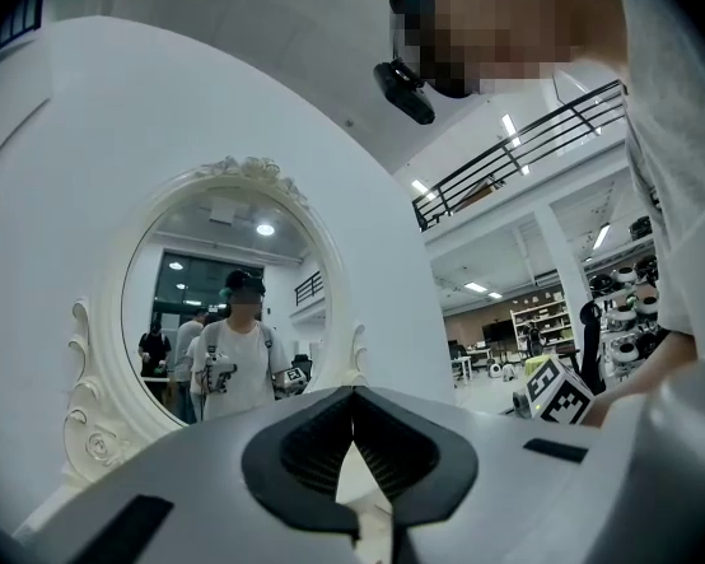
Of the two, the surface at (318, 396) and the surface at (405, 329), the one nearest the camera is the surface at (318, 396).
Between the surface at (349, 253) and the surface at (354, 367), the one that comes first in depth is the surface at (354, 367).
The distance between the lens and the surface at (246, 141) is 17.9 inches.
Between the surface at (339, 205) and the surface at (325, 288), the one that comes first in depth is the surface at (325, 288).
